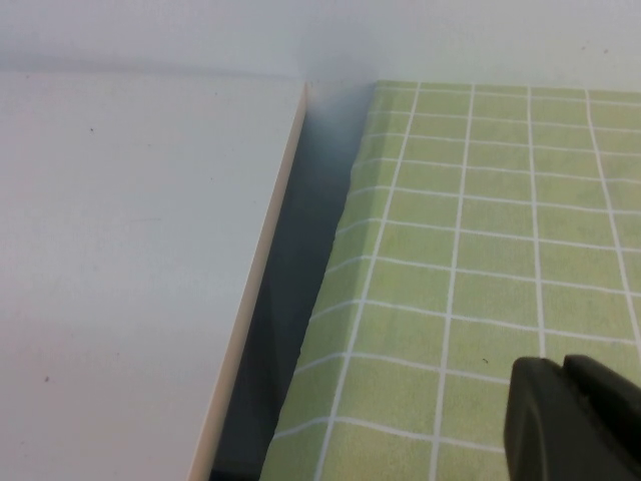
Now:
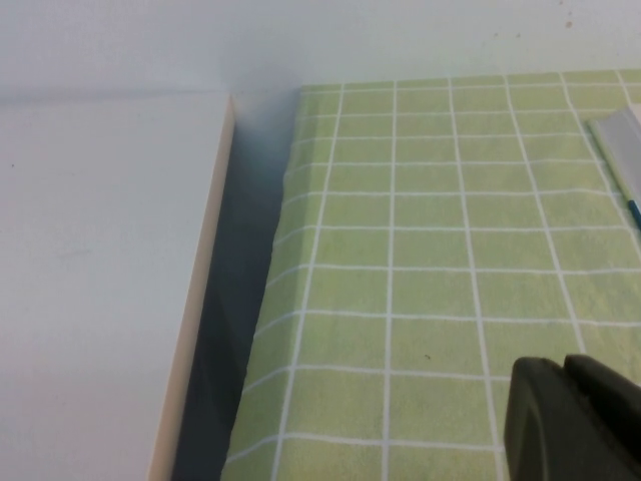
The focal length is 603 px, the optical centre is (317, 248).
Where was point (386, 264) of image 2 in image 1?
[449, 264]
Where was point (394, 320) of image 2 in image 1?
[453, 320]
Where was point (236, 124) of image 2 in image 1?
[307, 113]
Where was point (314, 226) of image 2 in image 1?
[380, 220]
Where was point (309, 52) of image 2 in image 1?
[390, 48]
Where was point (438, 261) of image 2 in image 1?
[503, 267]
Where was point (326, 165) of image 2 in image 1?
[395, 161]
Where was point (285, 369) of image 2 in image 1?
[341, 355]
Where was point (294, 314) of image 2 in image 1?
[353, 302]
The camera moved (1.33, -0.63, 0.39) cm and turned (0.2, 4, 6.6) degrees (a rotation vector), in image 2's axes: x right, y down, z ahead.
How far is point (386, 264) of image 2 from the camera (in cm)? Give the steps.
In image 1: (449, 264)
Lens distortion: small
Corrected for the turn = (449, 264) rotated by (-0.2, -4, -6.6) degrees = (407, 253)
Parallax in x = 407 - 386 = 21 px
Pixels from centre = 407 - 317 = 90 px
Depth = (focal length * move right - pixels from centre * move ahead) / parallax = (603 * 1.33 - 90 * 0.39) / 21 = (801.99 - 35.1) / 21 = 766.89 / 21 = 36.5 cm
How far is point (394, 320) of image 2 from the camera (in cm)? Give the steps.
In image 1: (453, 320)
Lens distortion: small
Corrected for the turn = (453, 320) rotated by (-0.2, -4, -6.6) degrees = (417, 308)
Parallax in x = 417 - 394 = 23 px
Pixels from centre = 417 - 317 = 100 px
Depth = (focal length * move right - pixels from centre * move ahead) / parallax = (603 * 1.33 - 100 * 0.39) / 23 = (801.99 - 39) / 23 = 762.99 / 23 = 33.2 cm
